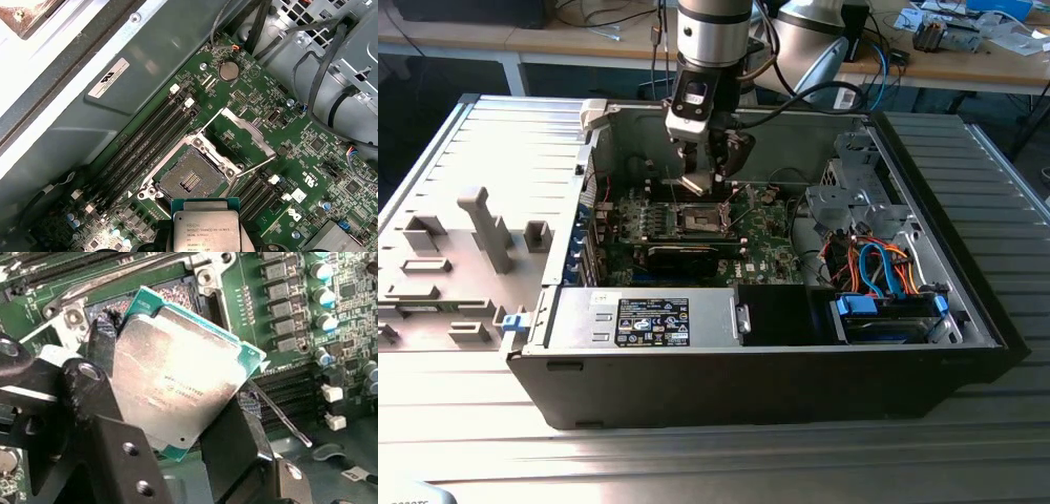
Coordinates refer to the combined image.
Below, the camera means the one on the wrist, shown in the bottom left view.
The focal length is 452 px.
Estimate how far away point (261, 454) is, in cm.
12.2
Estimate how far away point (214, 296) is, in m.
0.23
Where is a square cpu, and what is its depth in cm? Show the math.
Pixel: (179, 378)
Opposite edges: (116, 349), (222, 408)
Span in the image = √((222 - 116)² + (408 - 349)²) = 121 px
Actual span ≈ 3.9 cm
Depth = focal length × actual span / span in the image = 452 × 3.9 / 121 = 14.6 cm
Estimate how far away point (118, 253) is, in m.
0.22
